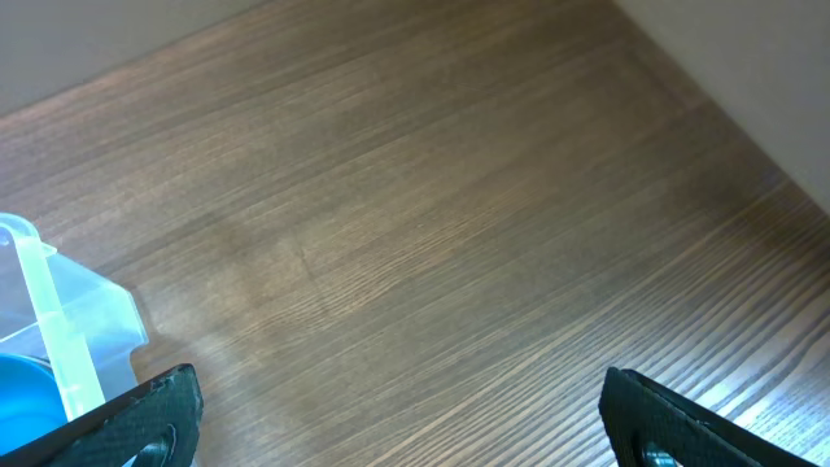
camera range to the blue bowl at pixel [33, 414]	32.5 centimetres
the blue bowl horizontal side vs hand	Left
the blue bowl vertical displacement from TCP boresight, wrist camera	19.3 centimetres down
